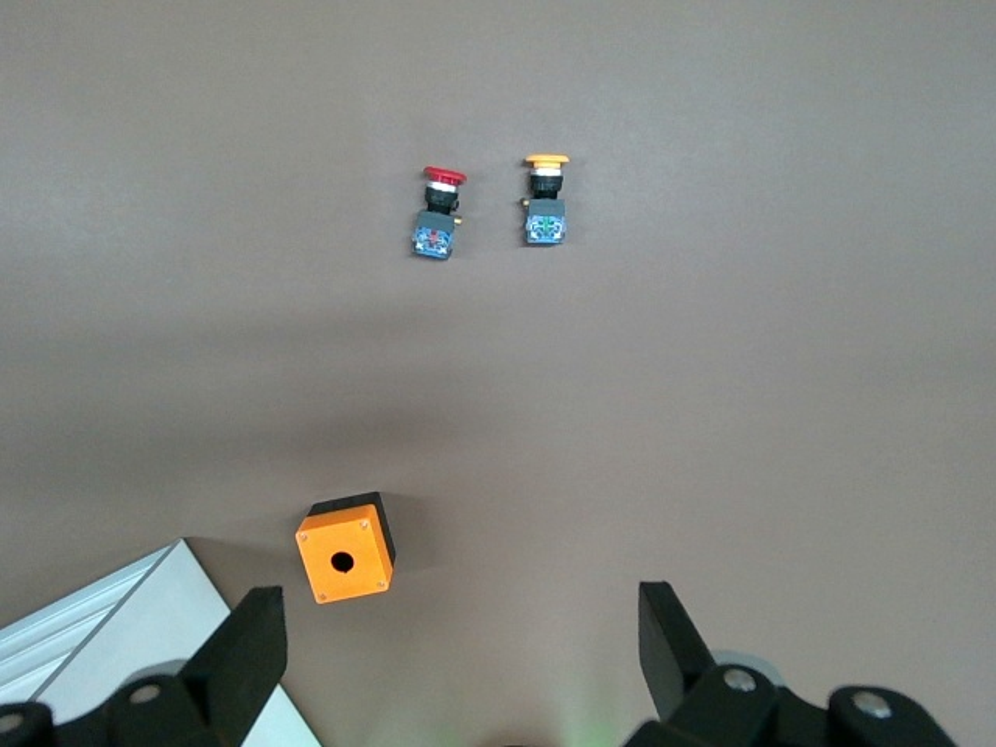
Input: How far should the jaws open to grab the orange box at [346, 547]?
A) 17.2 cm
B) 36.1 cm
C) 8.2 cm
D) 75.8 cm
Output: C
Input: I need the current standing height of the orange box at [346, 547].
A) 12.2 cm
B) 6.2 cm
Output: B
